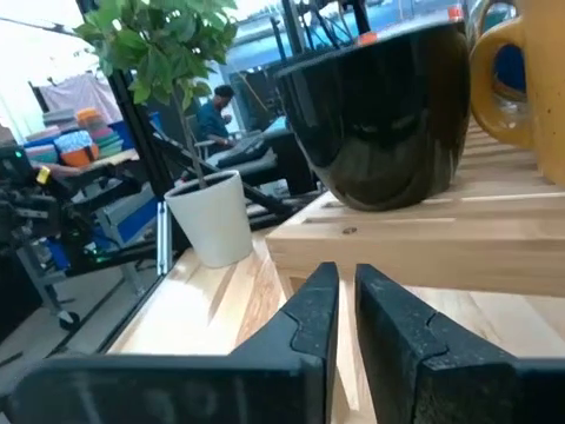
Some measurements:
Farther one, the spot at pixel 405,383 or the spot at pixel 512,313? The spot at pixel 512,313 is deeper.
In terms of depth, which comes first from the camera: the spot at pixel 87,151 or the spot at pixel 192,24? The spot at pixel 192,24, I think.
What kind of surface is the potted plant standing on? A light-coloured wooden surface
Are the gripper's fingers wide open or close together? The two fingers are close together, with only a narrow gap between their tips.
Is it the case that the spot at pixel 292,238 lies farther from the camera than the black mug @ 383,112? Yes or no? Yes.
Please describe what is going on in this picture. A dark gripper reaches over light wooden surfaces, where a shiny black mug, part of a yellow mug and a leafy plant in a white pot are standing. The view is tilted. Behind them is a busy room with equipment, a pile of colourful items and a person with dark hair.
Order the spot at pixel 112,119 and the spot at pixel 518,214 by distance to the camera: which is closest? The nearer one is the spot at pixel 518,214.
